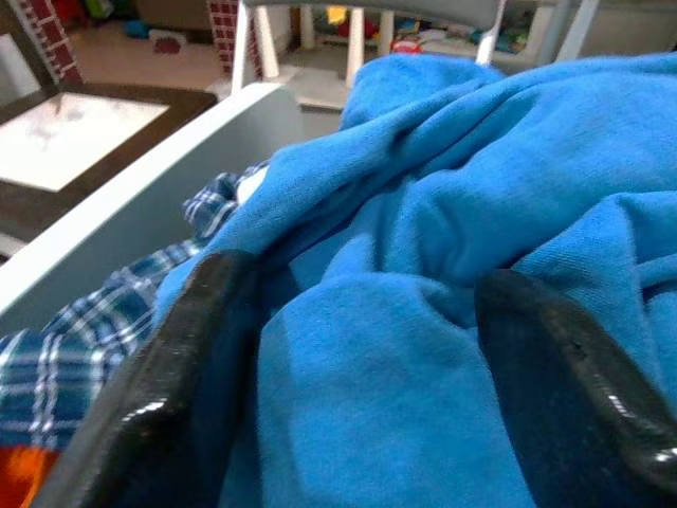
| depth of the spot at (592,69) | 120 mm |
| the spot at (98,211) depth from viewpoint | 241 mm |
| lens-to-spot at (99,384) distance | 136 mm |
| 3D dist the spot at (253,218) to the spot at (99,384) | 80 mm |
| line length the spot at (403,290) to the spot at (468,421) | 28 mm |
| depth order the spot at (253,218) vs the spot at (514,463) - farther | The spot at (253,218) |
